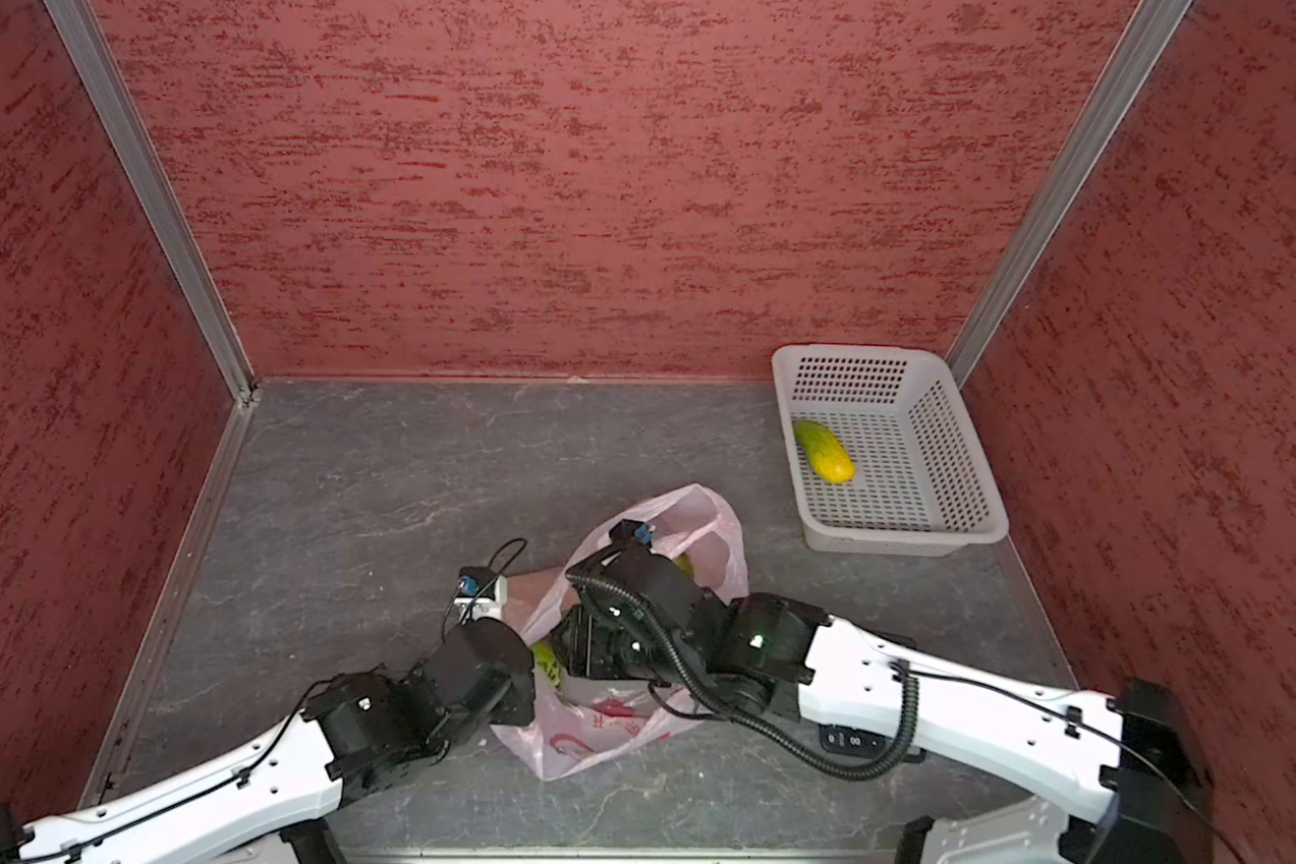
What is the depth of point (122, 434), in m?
0.937
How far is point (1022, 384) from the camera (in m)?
1.089
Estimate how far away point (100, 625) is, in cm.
89.8
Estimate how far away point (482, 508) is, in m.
1.079
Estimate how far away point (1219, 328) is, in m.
0.766
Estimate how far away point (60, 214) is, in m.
0.827
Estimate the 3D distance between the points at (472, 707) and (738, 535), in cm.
35.4
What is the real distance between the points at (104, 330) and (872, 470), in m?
1.070
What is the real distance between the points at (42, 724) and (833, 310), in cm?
117.5
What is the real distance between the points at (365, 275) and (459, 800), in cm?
73.5
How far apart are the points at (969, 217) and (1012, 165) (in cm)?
8.0
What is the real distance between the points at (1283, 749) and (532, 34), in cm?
104.5
